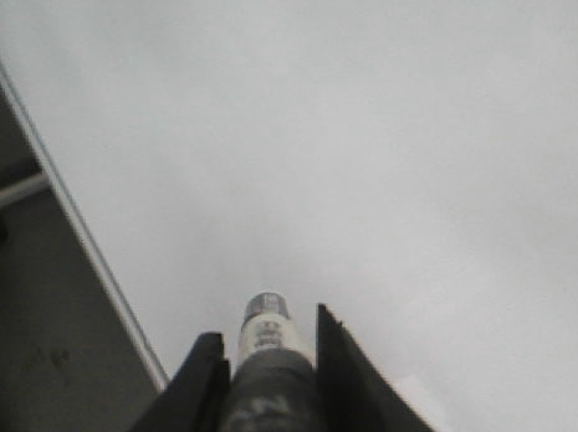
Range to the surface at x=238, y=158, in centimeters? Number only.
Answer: 37.9
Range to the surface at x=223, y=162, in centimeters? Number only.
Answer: 38.8
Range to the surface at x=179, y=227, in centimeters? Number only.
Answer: 41.2
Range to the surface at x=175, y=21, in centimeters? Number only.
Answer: 41.3
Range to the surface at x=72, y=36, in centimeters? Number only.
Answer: 48.5
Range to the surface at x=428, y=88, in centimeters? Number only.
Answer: 29.6
